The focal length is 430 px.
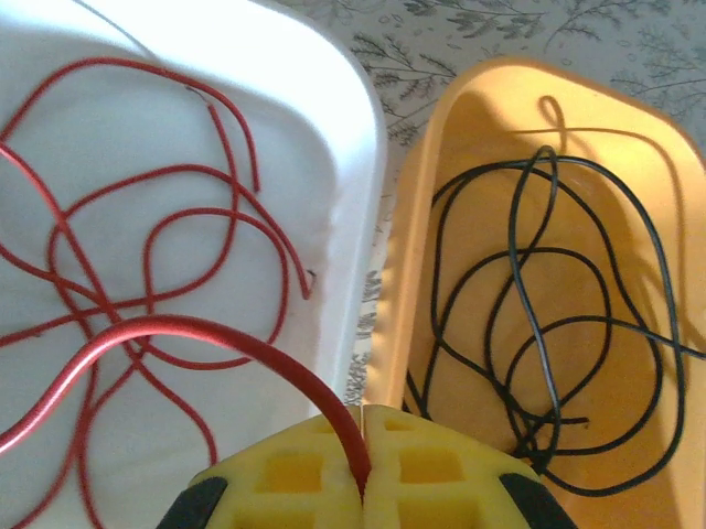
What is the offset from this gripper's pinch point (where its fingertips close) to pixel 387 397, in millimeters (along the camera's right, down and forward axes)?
(10, 12, 61)

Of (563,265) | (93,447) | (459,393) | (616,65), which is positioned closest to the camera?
(93,447)

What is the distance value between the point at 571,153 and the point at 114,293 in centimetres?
24.7

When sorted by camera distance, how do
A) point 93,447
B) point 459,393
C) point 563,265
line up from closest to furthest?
point 93,447 < point 459,393 < point 563,265

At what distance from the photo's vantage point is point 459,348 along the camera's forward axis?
0.232 metres

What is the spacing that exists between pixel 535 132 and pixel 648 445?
0.550 ft

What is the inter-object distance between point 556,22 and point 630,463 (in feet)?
0.879

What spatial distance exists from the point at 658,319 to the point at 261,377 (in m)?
0.204

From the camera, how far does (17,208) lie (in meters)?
0.178

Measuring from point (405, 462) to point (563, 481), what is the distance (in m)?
0.204

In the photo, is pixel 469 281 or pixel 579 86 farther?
pixel 469 281

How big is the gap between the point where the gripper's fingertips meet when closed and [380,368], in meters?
0.074

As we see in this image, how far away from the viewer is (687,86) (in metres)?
0.313

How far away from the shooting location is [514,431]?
0.235 m

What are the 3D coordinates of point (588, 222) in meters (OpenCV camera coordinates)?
(0.138, -0.025, 0.255)

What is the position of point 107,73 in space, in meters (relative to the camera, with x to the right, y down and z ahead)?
(-0.112, -0.086, 0.191)

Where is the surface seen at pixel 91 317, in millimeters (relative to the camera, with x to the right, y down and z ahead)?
(-113, 23, 181)

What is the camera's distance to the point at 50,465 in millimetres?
173

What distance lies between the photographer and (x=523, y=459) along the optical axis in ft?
0.767

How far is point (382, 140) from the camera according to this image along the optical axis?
0.162 m

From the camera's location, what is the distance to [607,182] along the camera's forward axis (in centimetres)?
24.3

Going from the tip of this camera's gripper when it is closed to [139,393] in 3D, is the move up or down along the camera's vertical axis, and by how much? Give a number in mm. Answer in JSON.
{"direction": "down", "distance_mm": 21}

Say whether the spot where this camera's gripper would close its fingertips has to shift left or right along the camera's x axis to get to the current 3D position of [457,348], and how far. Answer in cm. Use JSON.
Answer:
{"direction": "right", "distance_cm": 5.3}

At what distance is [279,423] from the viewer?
0.198m

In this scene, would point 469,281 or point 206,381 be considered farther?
point 469,281

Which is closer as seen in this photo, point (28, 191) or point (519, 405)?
point (28, 191)
